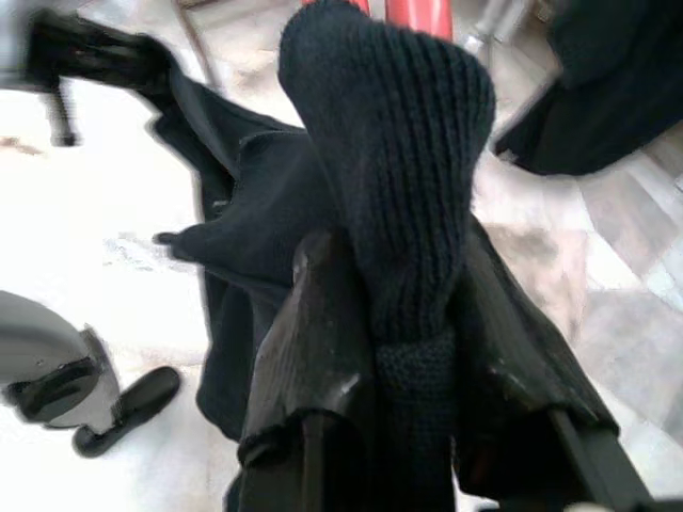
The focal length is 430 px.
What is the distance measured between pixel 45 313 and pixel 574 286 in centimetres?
105.0

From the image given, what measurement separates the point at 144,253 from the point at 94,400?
1.703ft

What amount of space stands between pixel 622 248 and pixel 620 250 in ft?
0.035

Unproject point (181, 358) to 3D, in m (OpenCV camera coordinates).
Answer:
(-0.313, 0.211, 0.826)

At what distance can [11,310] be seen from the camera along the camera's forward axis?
13.46 inches

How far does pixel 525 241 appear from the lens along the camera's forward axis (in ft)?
3.489

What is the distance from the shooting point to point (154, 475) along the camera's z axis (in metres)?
0.732

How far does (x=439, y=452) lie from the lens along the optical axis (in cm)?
6.0

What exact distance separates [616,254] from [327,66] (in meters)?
1.247

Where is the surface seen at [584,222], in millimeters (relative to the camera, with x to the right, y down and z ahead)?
(628, -71, 1123)

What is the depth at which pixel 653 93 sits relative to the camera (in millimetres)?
819

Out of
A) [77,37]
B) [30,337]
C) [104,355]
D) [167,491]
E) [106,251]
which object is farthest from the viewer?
[106,251]

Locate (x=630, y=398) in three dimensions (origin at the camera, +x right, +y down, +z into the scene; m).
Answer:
(0.626, 0.326, 0.938)

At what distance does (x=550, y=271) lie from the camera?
1.040 metres

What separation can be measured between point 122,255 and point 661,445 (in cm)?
120.5

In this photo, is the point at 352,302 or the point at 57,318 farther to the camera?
the point at 57,318

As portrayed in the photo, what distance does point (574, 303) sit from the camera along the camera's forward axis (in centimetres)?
101.4

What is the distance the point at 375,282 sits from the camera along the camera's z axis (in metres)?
0.062

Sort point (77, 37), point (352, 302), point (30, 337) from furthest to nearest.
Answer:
point (30, 337) > point (77, 37) > point (352, 302)

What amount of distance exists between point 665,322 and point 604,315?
6.37 inches

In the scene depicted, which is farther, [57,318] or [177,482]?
[177,482]

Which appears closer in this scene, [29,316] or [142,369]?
[29,316]

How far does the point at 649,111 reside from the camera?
851 mm
